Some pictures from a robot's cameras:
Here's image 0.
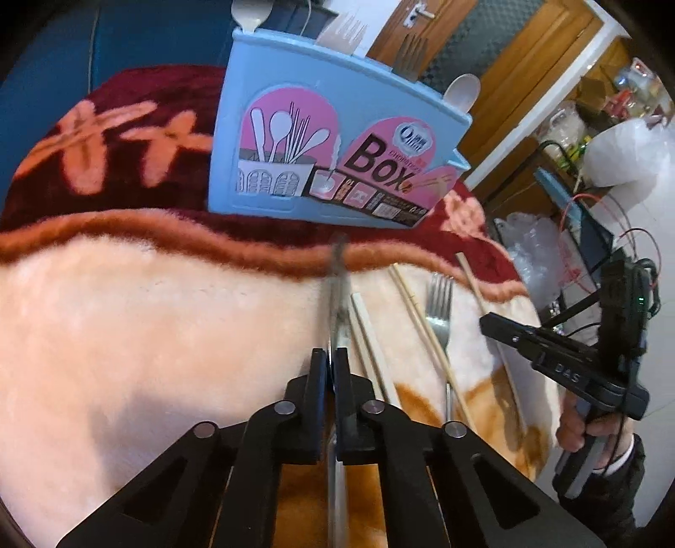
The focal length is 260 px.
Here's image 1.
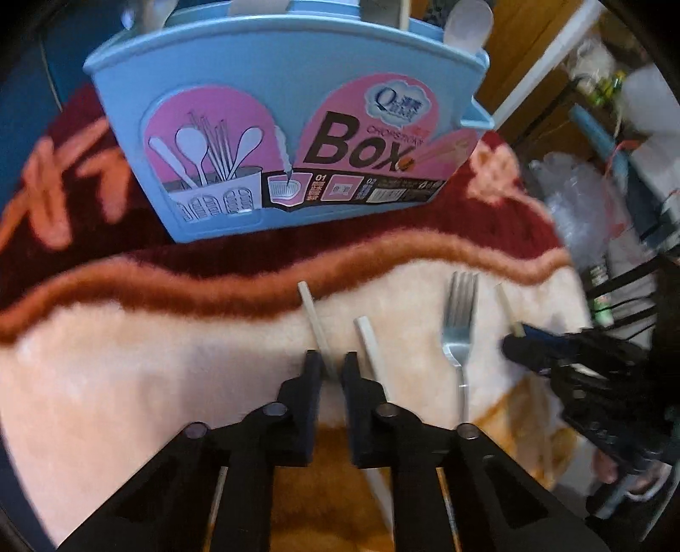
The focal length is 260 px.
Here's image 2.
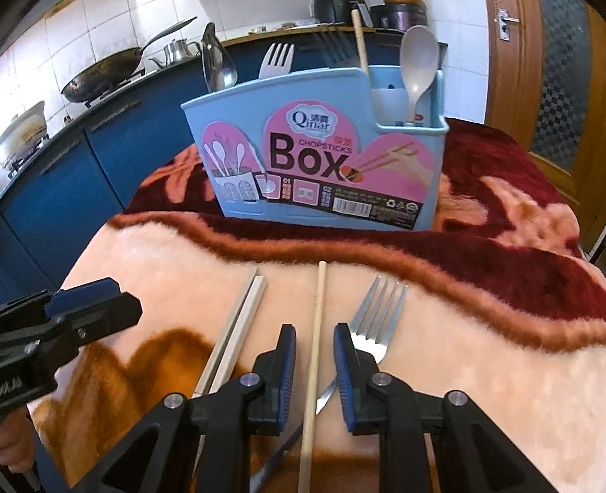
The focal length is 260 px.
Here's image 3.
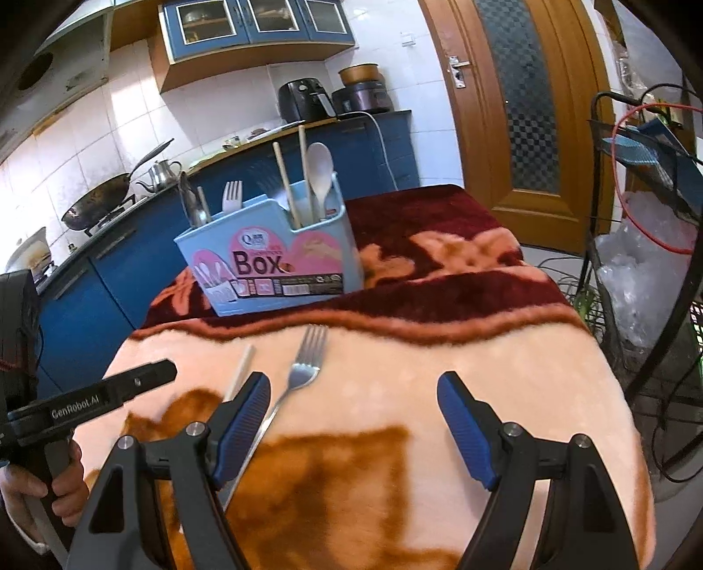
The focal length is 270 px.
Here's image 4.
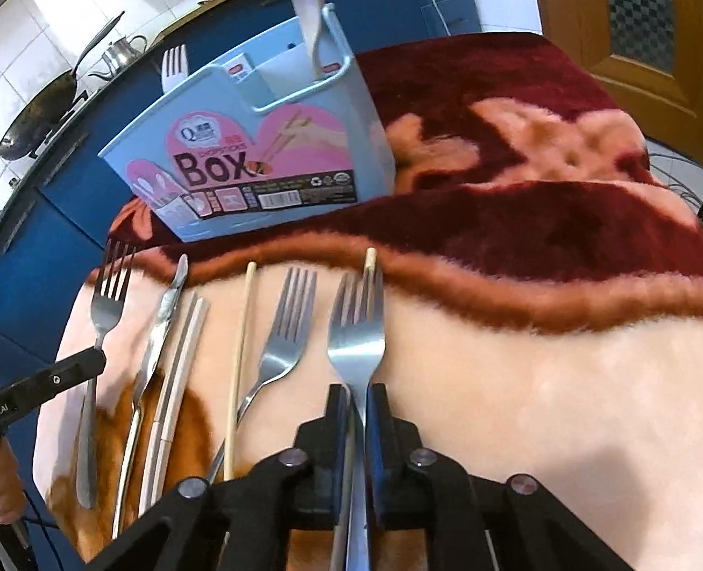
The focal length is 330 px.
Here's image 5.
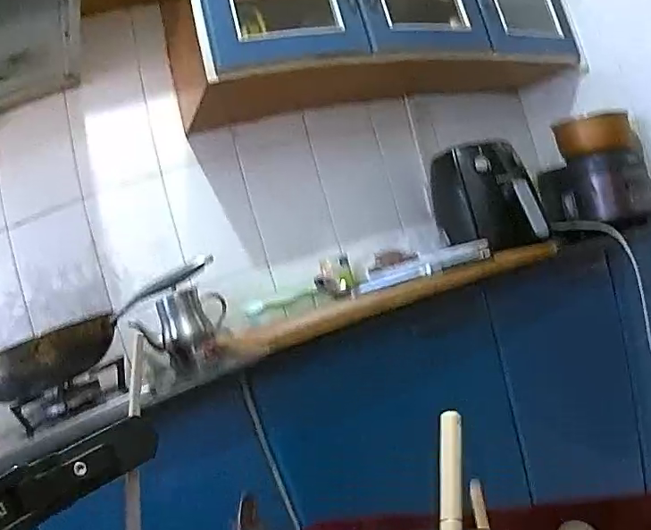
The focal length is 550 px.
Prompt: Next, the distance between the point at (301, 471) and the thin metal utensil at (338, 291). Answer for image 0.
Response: It comes to 0.100 metres.

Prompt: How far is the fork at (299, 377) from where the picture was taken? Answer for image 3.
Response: Roughly 0.194 metres.

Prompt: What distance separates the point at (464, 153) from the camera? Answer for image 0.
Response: Somewhere near 1.198 metres.

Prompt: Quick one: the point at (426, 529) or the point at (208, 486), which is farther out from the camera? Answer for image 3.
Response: The point at (426, 529) is more distant.

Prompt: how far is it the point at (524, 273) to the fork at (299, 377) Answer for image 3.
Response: It comes to 0.220 metres.

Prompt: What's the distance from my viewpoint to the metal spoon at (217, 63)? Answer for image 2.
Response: I'd say 0.169 metres.

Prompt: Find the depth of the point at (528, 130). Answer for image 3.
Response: The depth is 0.860 metres.

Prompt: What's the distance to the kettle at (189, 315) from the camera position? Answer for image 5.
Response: I'd estimate 1.183 metres.

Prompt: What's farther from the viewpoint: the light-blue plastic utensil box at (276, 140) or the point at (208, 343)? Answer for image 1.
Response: The point at (208, 343) is the more distant one.

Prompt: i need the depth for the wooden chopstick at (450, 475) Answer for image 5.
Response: It's roughly 0.136 metres from the lens.

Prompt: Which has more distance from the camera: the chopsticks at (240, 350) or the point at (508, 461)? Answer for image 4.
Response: Probably the chopsticks at (240, 350).

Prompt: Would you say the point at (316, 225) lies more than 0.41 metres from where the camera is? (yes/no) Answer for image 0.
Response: No.

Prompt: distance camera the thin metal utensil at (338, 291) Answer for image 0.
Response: It's about 0.152 metres away.

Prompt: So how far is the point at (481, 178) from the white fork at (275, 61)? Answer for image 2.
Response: About 0.225 metres.

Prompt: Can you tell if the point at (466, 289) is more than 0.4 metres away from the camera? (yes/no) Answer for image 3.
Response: No.

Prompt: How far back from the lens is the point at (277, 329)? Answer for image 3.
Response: It's roughly 0.248 metres from the lens.

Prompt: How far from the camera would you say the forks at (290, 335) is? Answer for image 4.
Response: Estimated at 0.152 metres.

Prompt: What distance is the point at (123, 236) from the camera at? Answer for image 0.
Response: The camera is 0.110 metres from the point at (123, 236).

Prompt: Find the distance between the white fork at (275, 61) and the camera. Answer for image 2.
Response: I'd say 0.169 metres.

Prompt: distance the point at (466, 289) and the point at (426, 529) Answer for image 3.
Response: Roughly 0.188 metres in a straight line.

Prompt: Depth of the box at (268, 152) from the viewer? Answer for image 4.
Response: Close to 0.167 metres.

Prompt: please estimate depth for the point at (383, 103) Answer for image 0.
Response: 0.108 metres, roughly.

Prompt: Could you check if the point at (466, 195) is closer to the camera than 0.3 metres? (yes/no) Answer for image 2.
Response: Yes.

